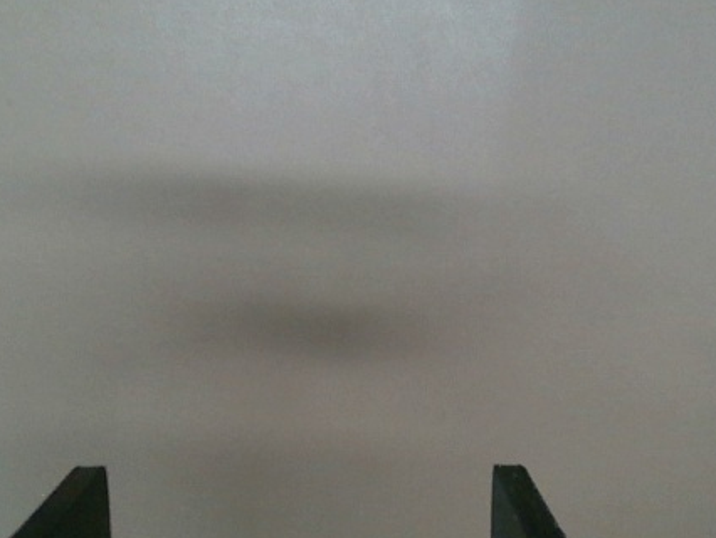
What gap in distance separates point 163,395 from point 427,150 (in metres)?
0.25

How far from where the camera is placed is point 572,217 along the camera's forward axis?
1.470ft

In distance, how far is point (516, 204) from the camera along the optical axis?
44.3 cm

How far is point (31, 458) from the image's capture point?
1.551 feet

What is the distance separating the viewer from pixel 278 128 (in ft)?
1.38

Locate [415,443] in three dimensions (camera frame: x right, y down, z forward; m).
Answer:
(0.042, 0.127, 0.488)

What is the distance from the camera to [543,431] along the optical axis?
19.38 inches

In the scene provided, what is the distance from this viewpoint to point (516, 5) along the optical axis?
40.6 centimetres

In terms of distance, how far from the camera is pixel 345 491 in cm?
49.6

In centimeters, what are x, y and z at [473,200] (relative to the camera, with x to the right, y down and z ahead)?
(7.8, -4.6, 44.0)

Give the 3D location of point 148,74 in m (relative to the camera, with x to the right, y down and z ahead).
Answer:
(-0.133, -0.124, 0.405)

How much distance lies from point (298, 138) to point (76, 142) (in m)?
0.14

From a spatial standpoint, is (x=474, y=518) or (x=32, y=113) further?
(x=474, y=518)

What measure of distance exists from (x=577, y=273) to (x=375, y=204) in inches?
5.93

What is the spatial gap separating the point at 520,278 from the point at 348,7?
0.706 feet

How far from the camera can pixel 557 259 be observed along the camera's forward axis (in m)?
0.46

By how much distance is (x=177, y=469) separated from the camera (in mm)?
482

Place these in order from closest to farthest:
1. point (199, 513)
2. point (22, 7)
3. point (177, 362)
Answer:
point (22, 7) < point (177, 362) < point (199, 513)

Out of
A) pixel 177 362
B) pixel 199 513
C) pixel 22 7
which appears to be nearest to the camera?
pixel 22 7

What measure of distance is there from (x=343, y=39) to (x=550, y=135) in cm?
15.0

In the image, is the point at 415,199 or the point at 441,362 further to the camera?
the point at 441,362

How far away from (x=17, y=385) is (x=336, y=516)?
0.825 ft
